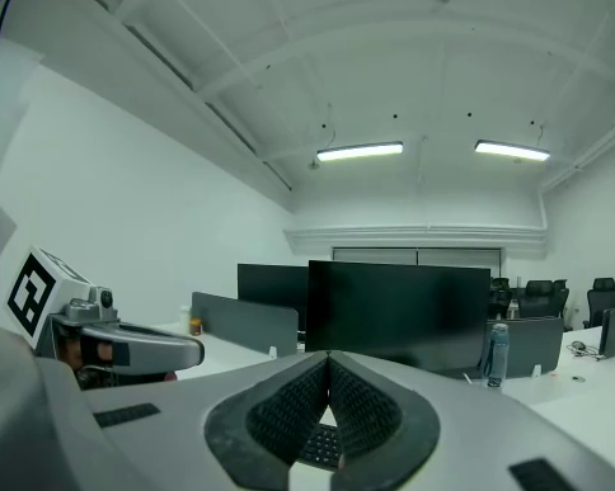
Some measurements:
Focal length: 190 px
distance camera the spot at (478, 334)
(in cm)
45.6 cm
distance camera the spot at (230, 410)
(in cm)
4.5 cm
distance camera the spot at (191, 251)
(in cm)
208.6 cm
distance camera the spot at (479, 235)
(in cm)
259.6 cm
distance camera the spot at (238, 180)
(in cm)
290.1 cm
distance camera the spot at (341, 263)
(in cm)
57.1 cm
